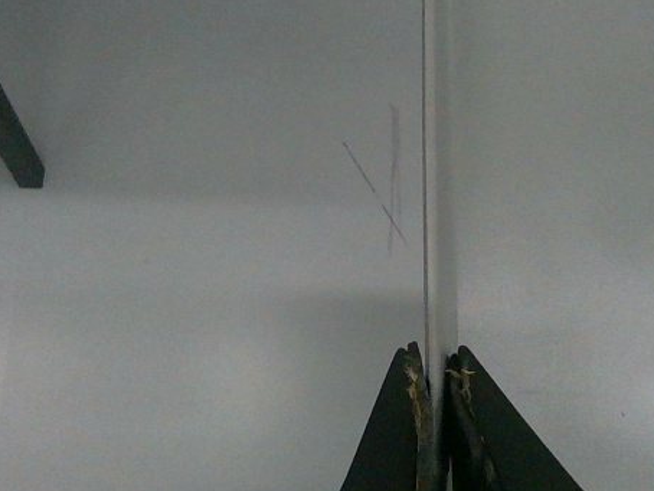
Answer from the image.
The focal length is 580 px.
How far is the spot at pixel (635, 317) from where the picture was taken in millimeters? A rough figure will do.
About 113 millimeters
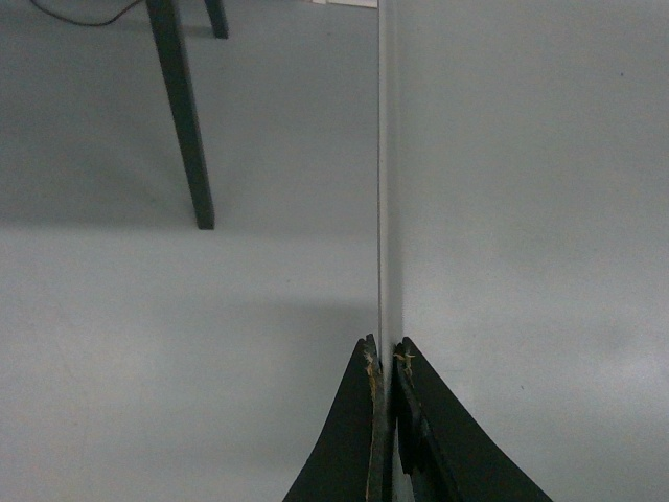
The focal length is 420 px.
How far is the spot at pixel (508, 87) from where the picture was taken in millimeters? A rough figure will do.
About 140 millimeters
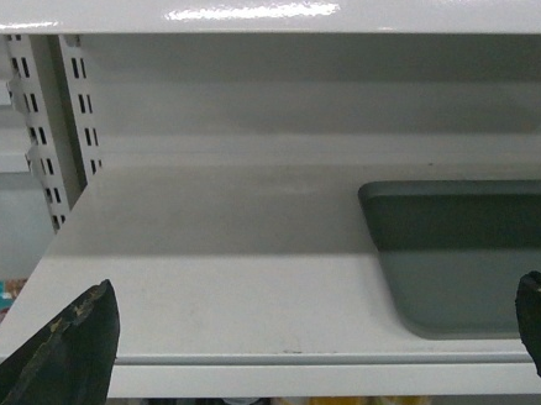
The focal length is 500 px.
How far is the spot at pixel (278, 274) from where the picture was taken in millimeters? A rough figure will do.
About 495 millimeters
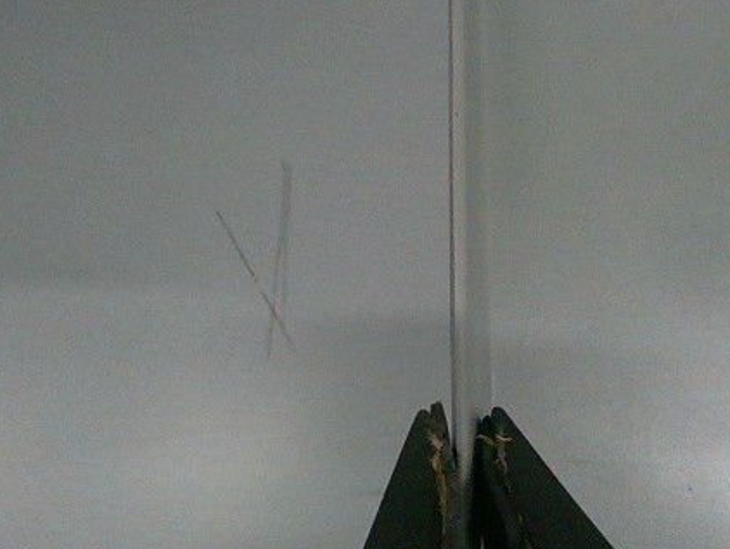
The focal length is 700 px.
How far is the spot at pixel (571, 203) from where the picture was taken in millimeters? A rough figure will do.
About 123 millimeters
